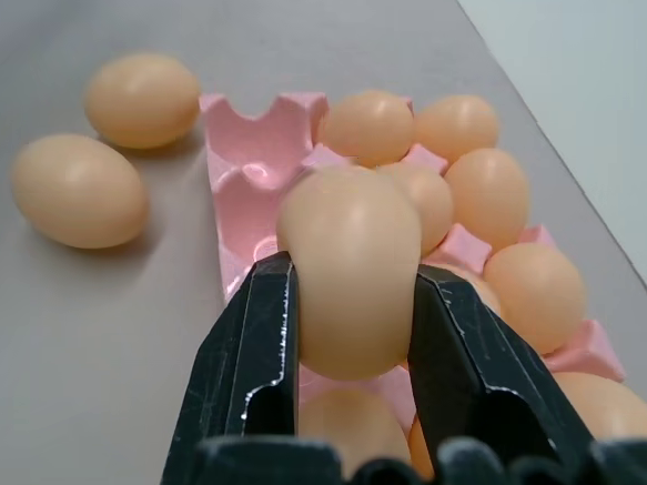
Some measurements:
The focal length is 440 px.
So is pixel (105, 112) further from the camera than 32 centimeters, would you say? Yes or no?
no
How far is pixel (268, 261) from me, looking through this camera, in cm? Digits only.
8.8
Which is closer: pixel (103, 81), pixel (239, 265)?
pixel (239, 265)
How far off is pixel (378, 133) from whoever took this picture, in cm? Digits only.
19.2
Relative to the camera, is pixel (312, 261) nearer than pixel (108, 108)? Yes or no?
yes
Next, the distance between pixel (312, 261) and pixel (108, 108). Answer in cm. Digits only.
14.2
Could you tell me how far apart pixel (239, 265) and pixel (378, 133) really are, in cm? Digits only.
8.8
